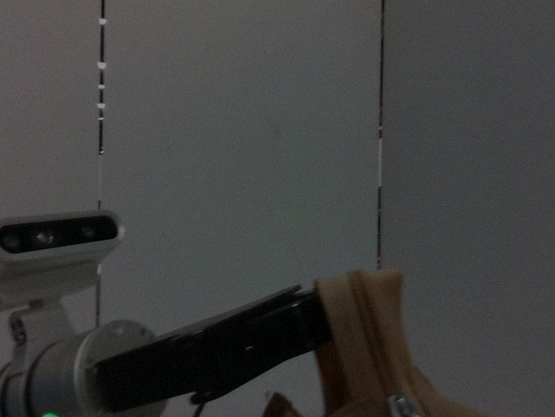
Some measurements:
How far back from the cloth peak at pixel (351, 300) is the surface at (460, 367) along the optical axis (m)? 0.470 m
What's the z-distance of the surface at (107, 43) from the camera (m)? 0.672 m
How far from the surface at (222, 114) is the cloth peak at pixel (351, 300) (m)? 0.550 m
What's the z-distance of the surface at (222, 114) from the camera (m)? 0.717 m
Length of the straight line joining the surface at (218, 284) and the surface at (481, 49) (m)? 0.456 m
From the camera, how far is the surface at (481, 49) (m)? 0.642 m
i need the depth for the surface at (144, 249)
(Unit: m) 0.705 m
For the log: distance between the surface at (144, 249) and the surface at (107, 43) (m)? 0.268 m
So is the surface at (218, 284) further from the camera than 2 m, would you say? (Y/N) N
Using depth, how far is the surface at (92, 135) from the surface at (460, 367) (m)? 0.554 m
